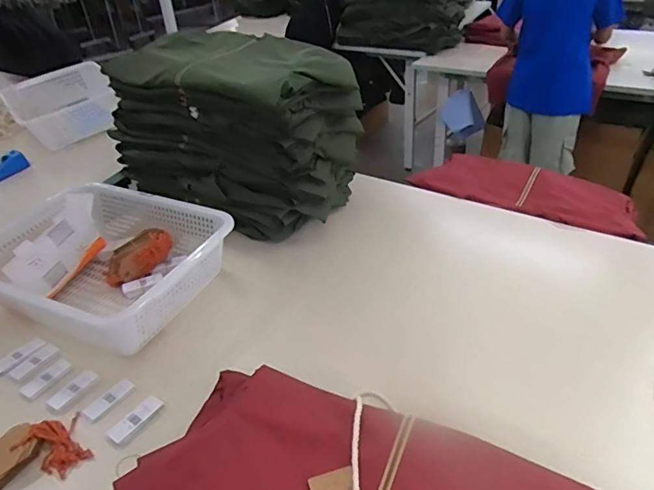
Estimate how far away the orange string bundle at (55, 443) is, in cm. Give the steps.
Edge pixels: (0, 474), (93, 454)
Real size ≈ 14.4 cm
Size in the image = sqrt((93 - 0)^2 + (474 - 454)^2) = 95 px
Focal length ≈ 480 px
Distance from the camera = focal length * real size / size in the image = 480 * 14.4 / 95 = 72.8 cm
